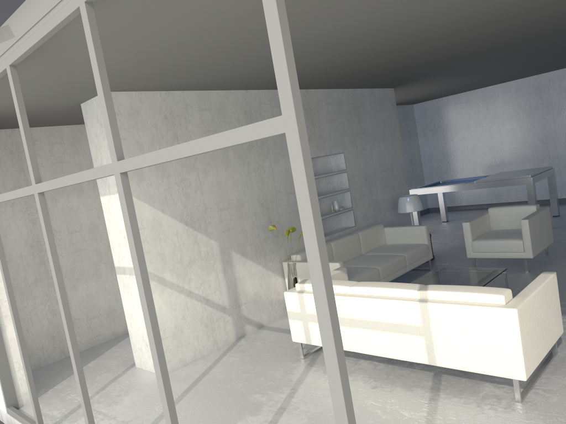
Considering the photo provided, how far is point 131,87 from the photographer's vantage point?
4117 millimetres

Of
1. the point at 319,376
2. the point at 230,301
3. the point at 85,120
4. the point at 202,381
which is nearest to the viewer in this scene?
the point at 319,376

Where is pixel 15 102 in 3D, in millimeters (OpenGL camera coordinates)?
(-1483, 605, -2715)

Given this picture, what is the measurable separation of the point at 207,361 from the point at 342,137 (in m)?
3.37

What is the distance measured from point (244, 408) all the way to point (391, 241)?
143 inches

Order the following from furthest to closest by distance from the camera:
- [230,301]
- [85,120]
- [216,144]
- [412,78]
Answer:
[412,78]
[230,301]
[85,120]
[216,144]

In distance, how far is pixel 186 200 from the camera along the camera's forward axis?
4613 millimetres

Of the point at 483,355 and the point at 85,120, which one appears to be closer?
the point at 483,355

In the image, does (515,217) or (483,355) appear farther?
(515,217)

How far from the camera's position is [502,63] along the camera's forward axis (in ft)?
22.2

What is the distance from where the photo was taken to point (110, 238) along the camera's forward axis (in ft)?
14.9

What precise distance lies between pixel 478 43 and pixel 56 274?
14.3 feet

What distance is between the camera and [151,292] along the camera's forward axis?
2.14 m

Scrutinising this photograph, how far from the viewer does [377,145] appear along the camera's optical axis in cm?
697

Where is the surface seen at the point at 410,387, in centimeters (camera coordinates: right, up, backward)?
(87, -120, -333)

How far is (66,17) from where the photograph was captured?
7.00 ft

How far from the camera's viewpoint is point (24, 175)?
5.14 metres

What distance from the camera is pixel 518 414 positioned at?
280 cm

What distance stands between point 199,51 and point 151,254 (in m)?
1.86

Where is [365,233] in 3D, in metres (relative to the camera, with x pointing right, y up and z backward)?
(1.04, -0.27, -6.22)

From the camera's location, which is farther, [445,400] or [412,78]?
[412,78]

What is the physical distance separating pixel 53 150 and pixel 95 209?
0.79m

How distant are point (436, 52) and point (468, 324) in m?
3.08
